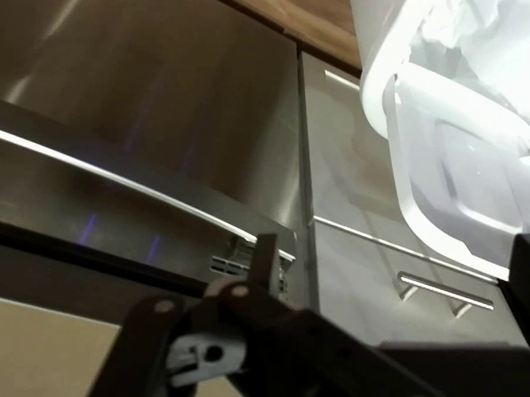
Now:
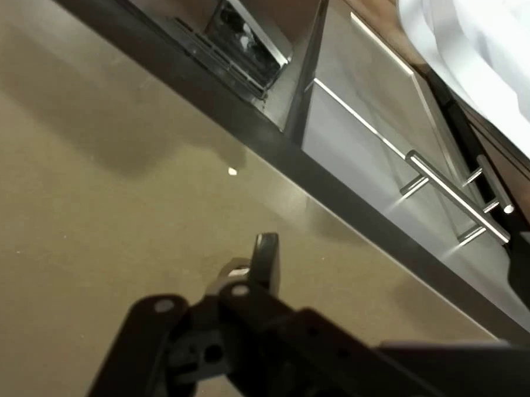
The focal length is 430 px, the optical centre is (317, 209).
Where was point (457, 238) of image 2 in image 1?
[453, 313]
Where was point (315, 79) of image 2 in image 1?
[315, 216]
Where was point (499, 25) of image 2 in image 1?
[453, 99]
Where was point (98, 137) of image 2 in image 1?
hidden
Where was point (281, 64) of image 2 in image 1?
[291, 258]
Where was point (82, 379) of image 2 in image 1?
out of view
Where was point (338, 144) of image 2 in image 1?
[344, 284]
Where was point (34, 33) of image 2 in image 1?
hidden
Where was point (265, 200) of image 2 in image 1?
hidden
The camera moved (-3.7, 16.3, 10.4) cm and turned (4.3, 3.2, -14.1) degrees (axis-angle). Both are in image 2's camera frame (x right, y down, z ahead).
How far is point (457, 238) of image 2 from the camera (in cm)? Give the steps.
Same point in image 1: (453, 313)
Lens distortion: small
With the camera's turn undone = (453, 313) rotated by (-4.3, -3.2, 14.1) degrees = (397, 373)
Parallax in y = 373 - 238 = 135 px
Pixels from centre = 373 - 209 = 164 px
Depth = (focal length * move down - pixels from centre * move ahead) / parallax = (430 * 16.3 - 164 * 10.4) / 135 = (7009 - 1705.6) / 135 = 5303.4 / 135 = 39.3 cm
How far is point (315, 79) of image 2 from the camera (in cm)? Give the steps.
Same point in image 1: (315, 216)
Lens distortion: small
With the camera's turn undone = (315, 216) rotated by (-4.3, -3.2, 14.1) degrees = (286, 244)
Parallax in y = 244 - 79 = 165 px
Pixels from centre = 244 - 209 = 35 px
Depth = (focal length * move down - pixels from centre * move ahead) / parallax = (430 * 16.3 - 35 * 10.4) / 165 = (7009 - 364) / 165 = 6645 / 165 = 40.3 cm
